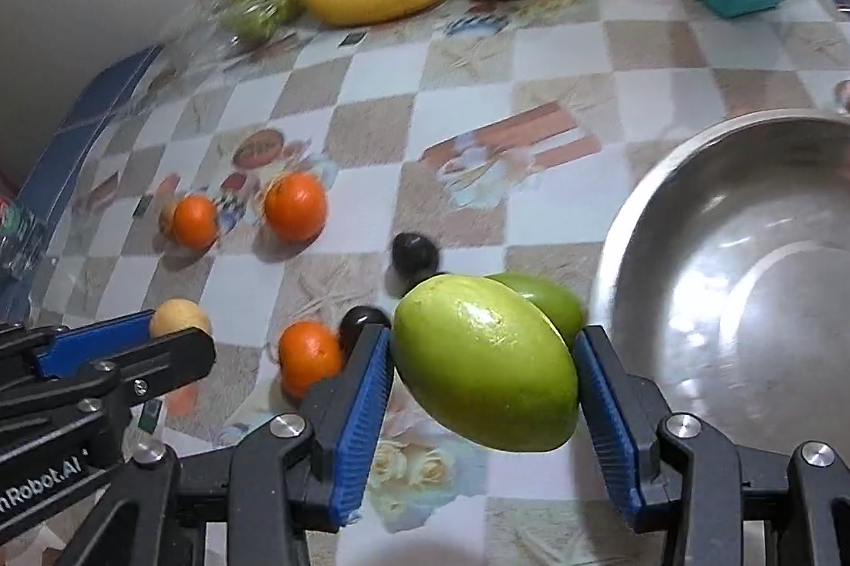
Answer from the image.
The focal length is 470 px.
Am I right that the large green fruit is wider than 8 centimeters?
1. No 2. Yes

1.

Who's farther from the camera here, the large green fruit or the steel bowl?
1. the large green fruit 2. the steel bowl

2.

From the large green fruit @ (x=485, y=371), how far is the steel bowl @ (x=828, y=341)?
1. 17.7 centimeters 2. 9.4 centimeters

1.

